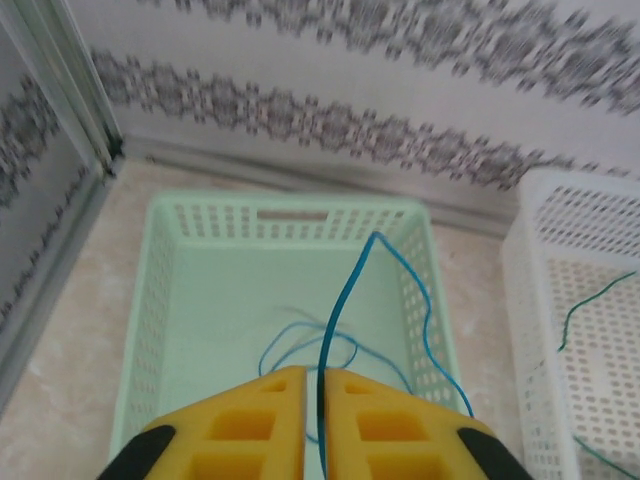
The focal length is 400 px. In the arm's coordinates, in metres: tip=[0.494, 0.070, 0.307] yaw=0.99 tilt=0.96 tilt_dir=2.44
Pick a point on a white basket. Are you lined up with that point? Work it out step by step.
White basket: pixel (560, 220)
Going straight down, the gripper lands at: (259, 436)
Offset right in the image ≈ 0.312 m
Offset up in the image ≈ 0.215 m
Image right, in the arm's axes = (cos(yaw), sin(yaw)) = (cos(0.99), sin(0.99)) = (0.549, 0.836)
Image up, in the arm's axes = (-sin(yaw), cos(yaw)) = (-0.836, 0.549)
Move = offset right · image right + offset up · image up = 0.312 · (0.549, 0.836) + 0.215 · (-0.836, 0.549) = (-0.008, 0.379) m
New position = tip + move = (0.494, 0.070) + (-0.008, 0.379) = (0.486, 0.449) m
Distance to move = √((-0.008)² + 0.379²) = 0.379 m
Lined up (within 0.02 m)? 0.379 ≥ 0.02, so no
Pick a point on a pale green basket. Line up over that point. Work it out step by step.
Pale green basket: pixel (280, 205)
Going straight down, the gripper lands at: (259, 436)
Offset right in the image ≈ 0.002 m
Offset up in the image ≈ 0.189 m
Image right, in the arm's axes = (cos(yaw), sin(yaw)) = (cos(0.99), sin(0.99)) = (0.549, 0.836)
Image up, in the arm's axes = (-sin(yaw), cos(yaw)) = (-0.836, 0.549)
Move = offset right · image right + offset up · image up = 0.002 · (0.549, 0.836) + 0.189 · (-0.836, 0.549) = (-0.157, 0.105) m
New position = tip + move = (0.494, 0.070) + (-0.157, 0.105) = (0.337, 0.175) m
Distance to move = √((-0.157)² + 0.105²) = 0.189 m
Lined up to begin with (within 0.02 m)? 0.189 ≥ 0.02, so no
